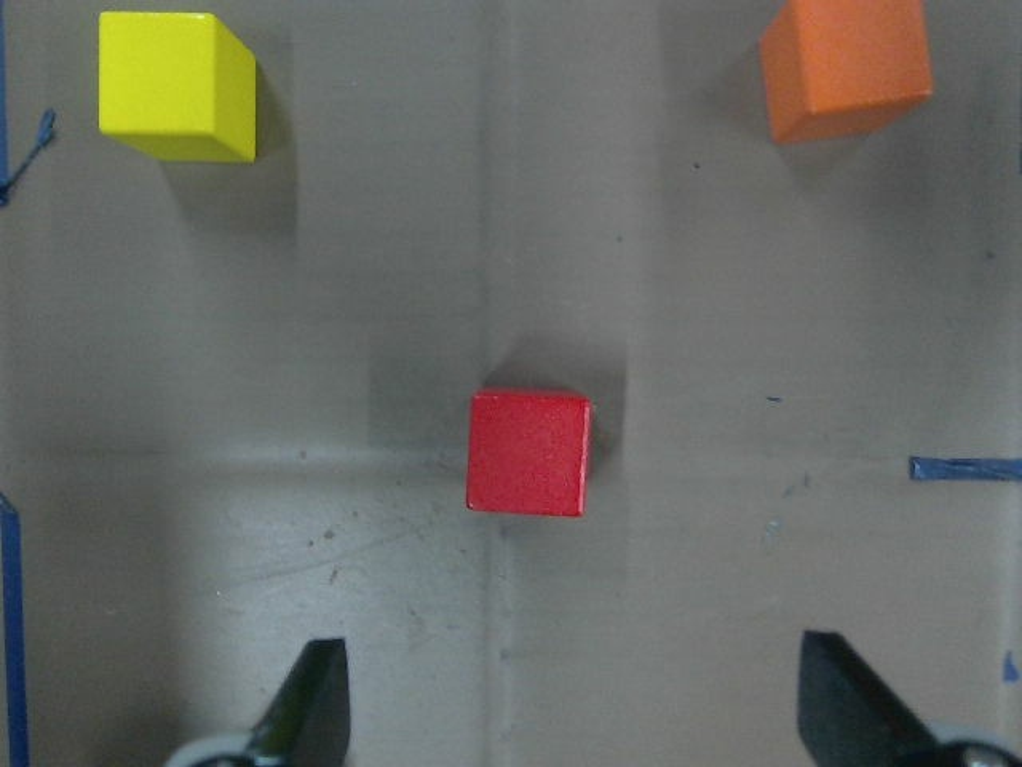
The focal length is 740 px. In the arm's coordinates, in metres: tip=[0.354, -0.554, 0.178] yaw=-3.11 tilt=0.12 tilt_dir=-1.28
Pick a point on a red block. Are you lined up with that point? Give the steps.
Red block: at (530, 435)
Going straight down, the gripper lands at: (555, 513)
Error right in the image ≈ -0.009 m
Error up in the image ≈ 0.039 m
Image right, in the arm's axes = (cos(yaw), sin(yaw)) = (cos(-3.11), sin(-3.11)) = (-1.000, -0.032)
Image up, in the arm's axes = (-sin(yaw), cos(yaw)) = (0.032, -1.000)
Move = error right × image right + error up × image up = -0.009 × (-1.000, -0.032) + 0.039 × (0.032, -1.000) = (0.010, -0.039) m
New position = tip + move = (0.354, -0.554) + (0.010, -0.039) = (0.364, -0.593) m
Length of the move = √(0.010² + (-0.039)²) = 0.040 m
Lined up (within 0.02 m)? 0.040 ≥ 0.02, so no
